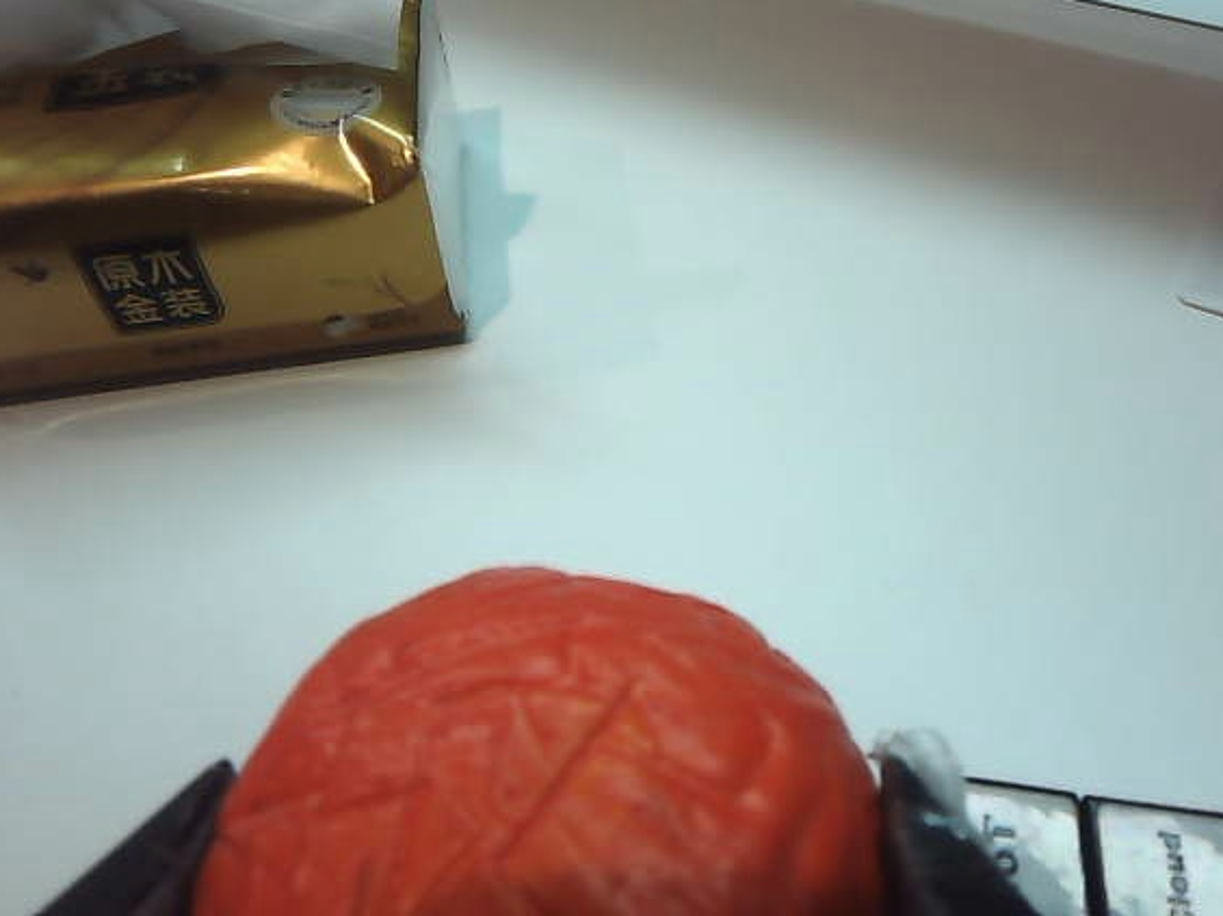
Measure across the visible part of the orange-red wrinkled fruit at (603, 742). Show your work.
True span: about 5.7 cm
Endpoints: (260, 742), (851, 742)
Span in pixels = 851 - 260 = 591 px
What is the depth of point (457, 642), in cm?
9.6
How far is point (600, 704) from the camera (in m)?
0.087
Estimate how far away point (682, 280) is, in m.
0.271
